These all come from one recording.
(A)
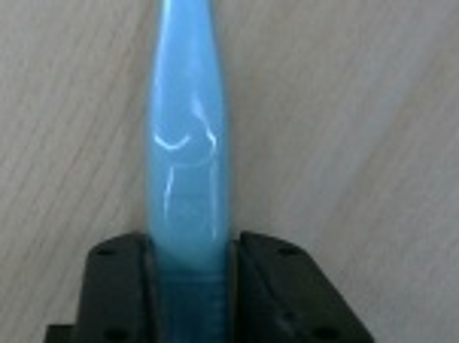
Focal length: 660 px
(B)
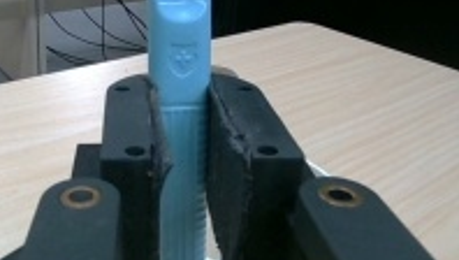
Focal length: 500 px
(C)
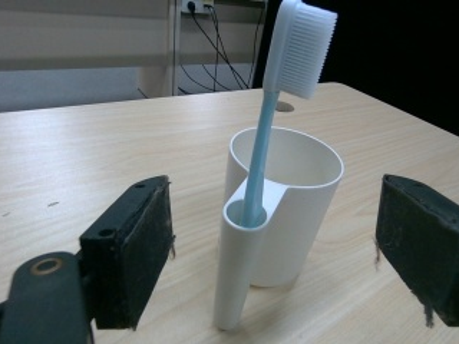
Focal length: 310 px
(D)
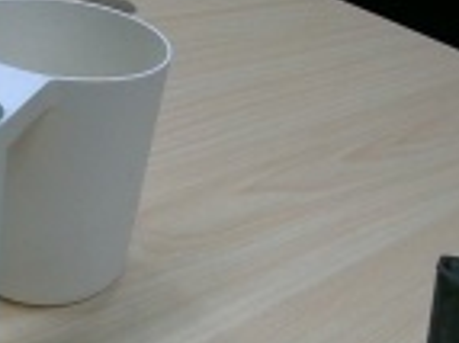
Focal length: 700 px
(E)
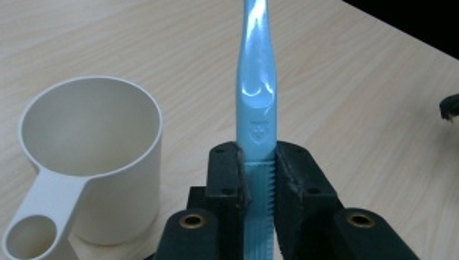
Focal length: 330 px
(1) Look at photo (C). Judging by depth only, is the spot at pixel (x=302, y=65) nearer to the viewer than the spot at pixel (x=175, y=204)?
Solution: Yep
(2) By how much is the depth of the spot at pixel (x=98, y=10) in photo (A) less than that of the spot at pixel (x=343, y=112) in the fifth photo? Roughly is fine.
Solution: 261mm
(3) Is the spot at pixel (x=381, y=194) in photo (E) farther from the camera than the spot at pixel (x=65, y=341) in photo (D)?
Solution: Yep
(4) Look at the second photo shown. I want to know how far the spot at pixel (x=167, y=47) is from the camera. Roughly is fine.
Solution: 94mm
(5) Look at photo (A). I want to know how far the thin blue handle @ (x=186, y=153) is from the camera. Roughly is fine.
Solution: 96mm
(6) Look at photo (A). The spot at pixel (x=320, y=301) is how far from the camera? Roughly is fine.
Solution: 77mm
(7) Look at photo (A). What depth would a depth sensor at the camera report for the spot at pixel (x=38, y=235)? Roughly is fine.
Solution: 107mm
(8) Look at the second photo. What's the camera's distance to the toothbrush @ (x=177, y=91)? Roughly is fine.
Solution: 96mm
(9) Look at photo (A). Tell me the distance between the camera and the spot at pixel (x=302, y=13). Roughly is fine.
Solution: 111mm
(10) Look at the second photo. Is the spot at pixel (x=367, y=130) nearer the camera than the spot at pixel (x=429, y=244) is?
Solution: Nope
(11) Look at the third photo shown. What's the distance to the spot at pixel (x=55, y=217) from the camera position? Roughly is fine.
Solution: 266mm
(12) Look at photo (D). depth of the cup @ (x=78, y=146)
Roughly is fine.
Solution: 223mm
